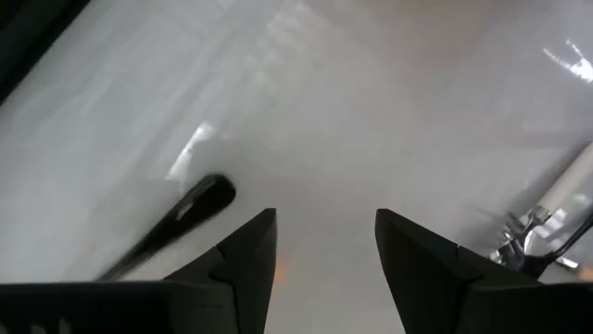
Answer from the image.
**Looking at this photo, what's the depth of the surface at (71, 124)? A rough figure will do. Don't use digits.**
One hundred fifty-two millimetres.

**Looking at this photo, what's the depth of the surface at (351, 311)? A rough figure will do. Don't use digits.**
One hundred eighty-nine millimetres.

**Looking at this photo, what's the depth of the surface at (460, 80)? A rough figure will do. Don't use digits.**
Two hundred ten millimetres.

